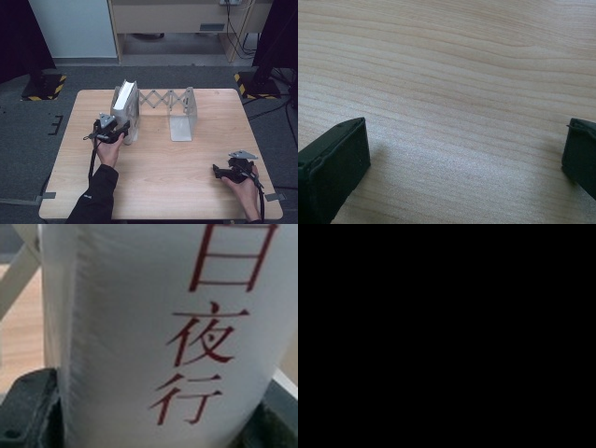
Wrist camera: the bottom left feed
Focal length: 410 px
* **depth of the surface at 133,431:** 74 mm.
* **the surface at 143,418 depth:** 72 mm.
* **the surface at 154,414 / the surface at 38,261 distance:** 165 mm.
* **the surface at 154,414 distance from lens:** 72 mm.
* **line length the surface at 23,268 to the surface at 133,431:** 165 mm.
